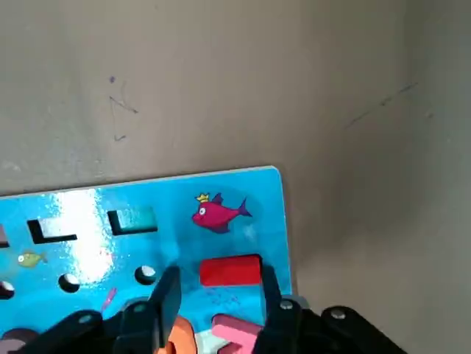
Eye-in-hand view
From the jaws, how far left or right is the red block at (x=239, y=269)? 1.0 cm right, approximately.
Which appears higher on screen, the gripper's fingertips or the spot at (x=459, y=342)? The gripper's fingertips are higher in the image.
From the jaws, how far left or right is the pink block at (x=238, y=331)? My estimate is 0.9 cm right.
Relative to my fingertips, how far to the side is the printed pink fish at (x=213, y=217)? 0.3 cm left, more or less.
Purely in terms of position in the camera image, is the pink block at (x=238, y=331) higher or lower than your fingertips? In the camera image, the pink block at (x=238, y=331) appears lower than the fingertips.
